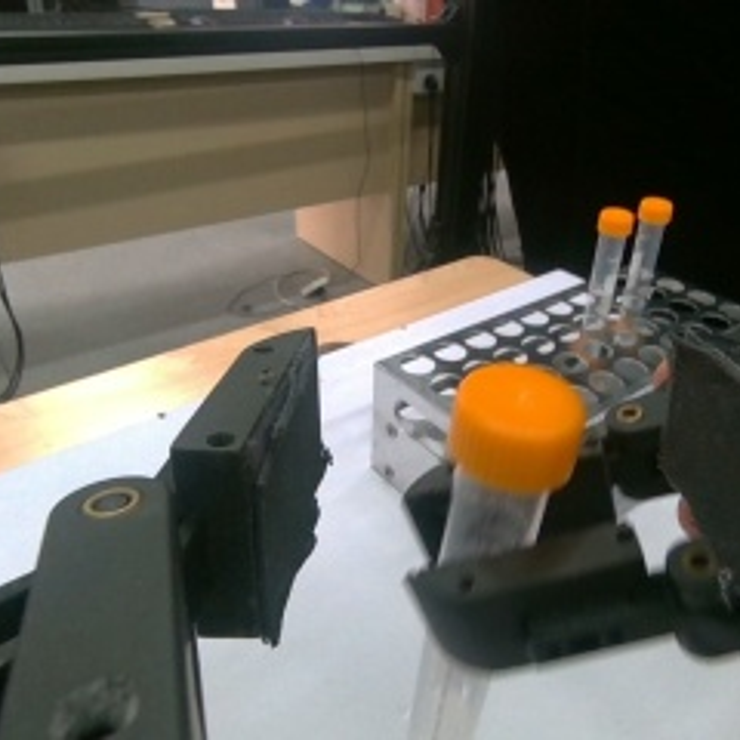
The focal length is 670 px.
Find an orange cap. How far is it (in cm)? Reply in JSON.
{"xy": [519, 408], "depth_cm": 10.3}
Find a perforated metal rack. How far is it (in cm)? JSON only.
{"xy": [531, 334], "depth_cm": 39.2}
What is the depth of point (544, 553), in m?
0.11
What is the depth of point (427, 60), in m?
1.78
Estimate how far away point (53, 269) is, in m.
2.15
